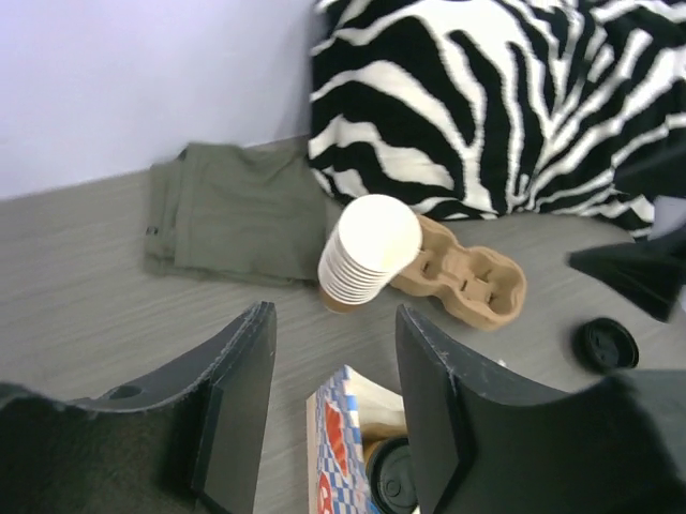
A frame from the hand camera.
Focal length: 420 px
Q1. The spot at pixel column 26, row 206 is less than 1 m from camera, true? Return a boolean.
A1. true

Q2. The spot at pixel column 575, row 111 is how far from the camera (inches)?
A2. approximately 24.3 in

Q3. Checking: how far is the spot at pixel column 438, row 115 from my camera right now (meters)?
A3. approximately 0.567 m

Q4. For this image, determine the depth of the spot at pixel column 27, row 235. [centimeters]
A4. approximately 59.3 cm

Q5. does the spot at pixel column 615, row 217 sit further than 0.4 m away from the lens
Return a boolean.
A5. true

